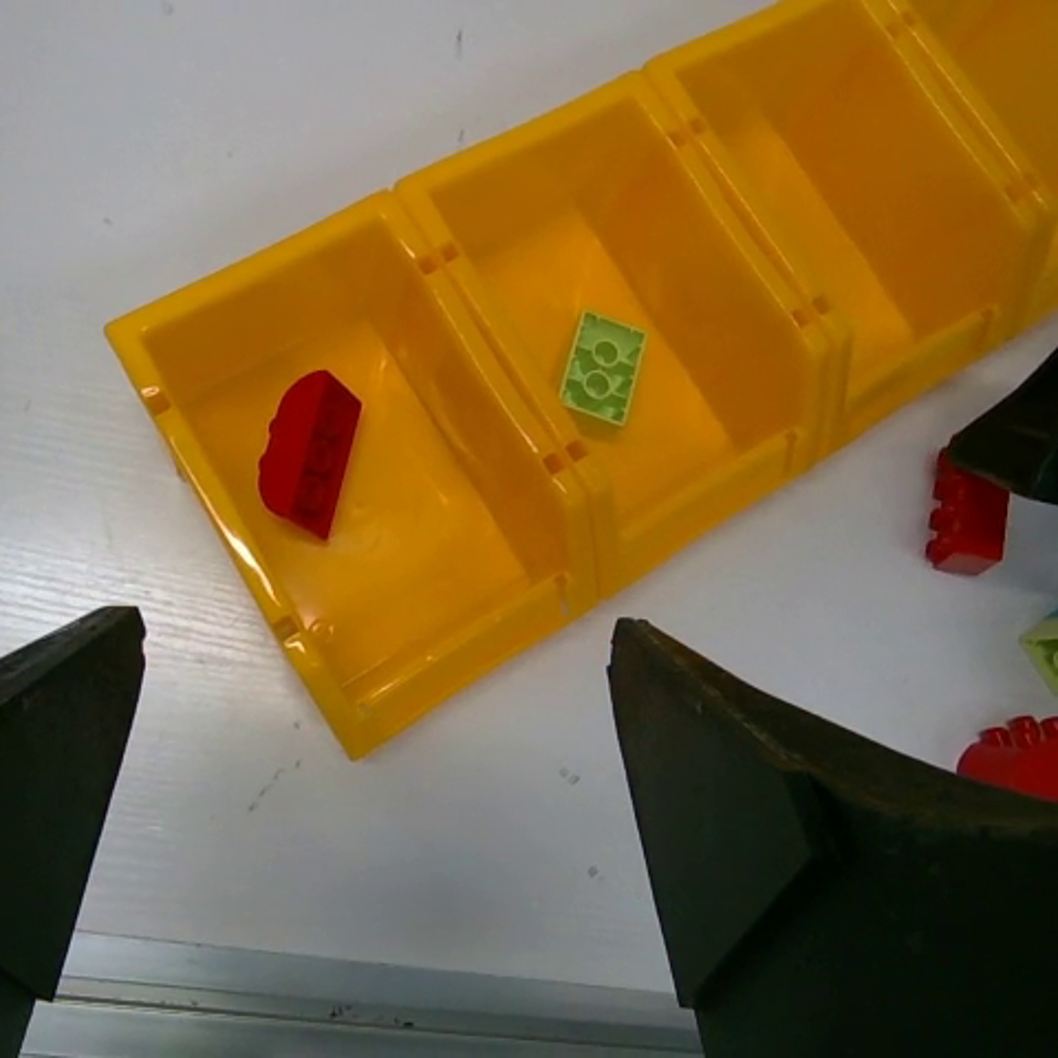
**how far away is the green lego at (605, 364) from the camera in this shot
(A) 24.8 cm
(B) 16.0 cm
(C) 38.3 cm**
C

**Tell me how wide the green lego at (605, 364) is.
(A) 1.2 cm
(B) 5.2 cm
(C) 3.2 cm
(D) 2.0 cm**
C

